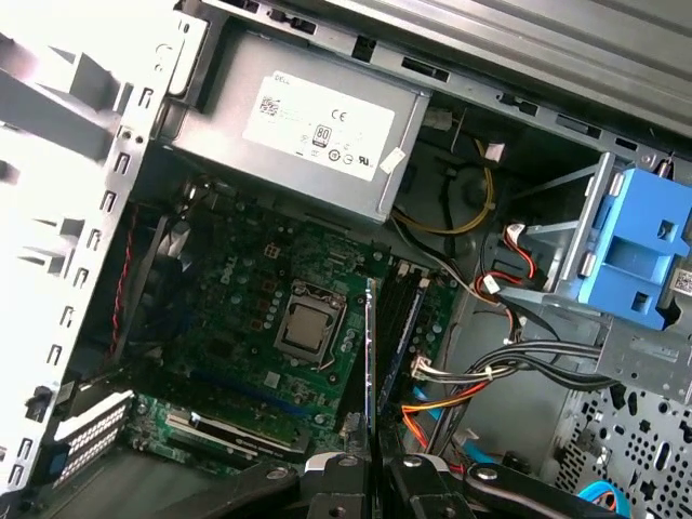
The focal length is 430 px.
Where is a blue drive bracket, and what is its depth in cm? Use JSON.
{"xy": [640, 224], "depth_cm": 23.5}
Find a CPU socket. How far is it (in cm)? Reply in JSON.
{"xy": [310, 323], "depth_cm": 38.3}
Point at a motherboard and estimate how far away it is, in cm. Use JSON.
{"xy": [251, 384], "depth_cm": 38.8}
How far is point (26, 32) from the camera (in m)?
0.395
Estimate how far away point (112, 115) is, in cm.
39.3
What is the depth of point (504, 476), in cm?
10.7
